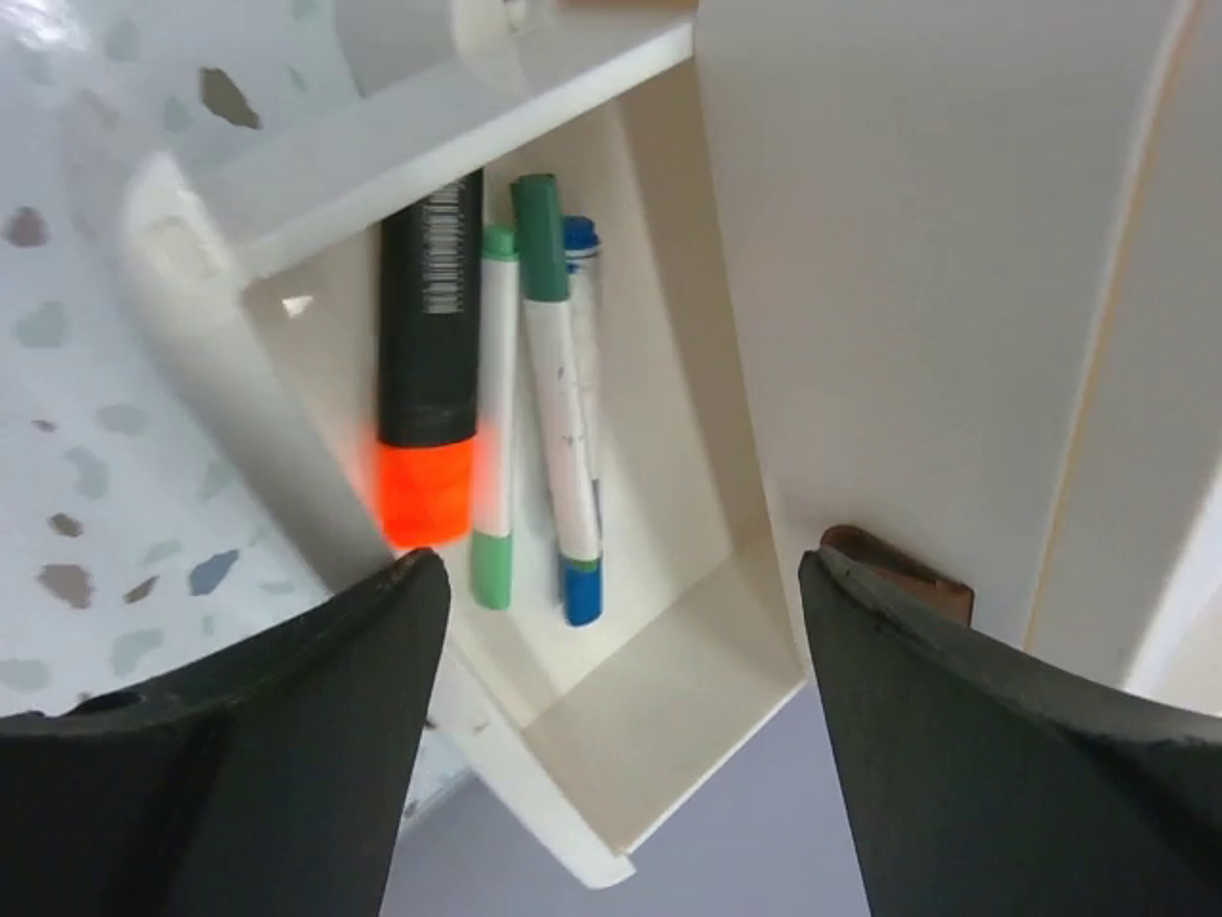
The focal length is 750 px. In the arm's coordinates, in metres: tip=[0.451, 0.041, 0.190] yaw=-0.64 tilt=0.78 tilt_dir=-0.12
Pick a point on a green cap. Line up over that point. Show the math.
Green cap: at (537, 195)
Where the gripper would land: (444, 436)
Offset right in the image ≈ 0.037 m
Offset up in the image ≈ 0.055 m
Image right, in the arm's axes = (cos(yaw), sin(yaw)) = (cos(-0.64), sin(-0.64)) = (0.802, -0.597)
Image up, in the arm's axes = (-sin(yaw), cos(yaw)) = (0.597, 0.802)
Move = offset right * image right + offset up * image up = 0.037 * (0.802, -0.597) + 0.055 * (0.597, 0.802) = (0.063, 0.022) m
New position = tip + move = (0.451, 0.041) + (0.063, 0.022) = (0.514, 0.063) m
Length of the move = sqrt(0.063^2 + 0.022^2) = 0.067 m
Already lined up (within 0.02 m)? 0.067 >= 0.02, so no
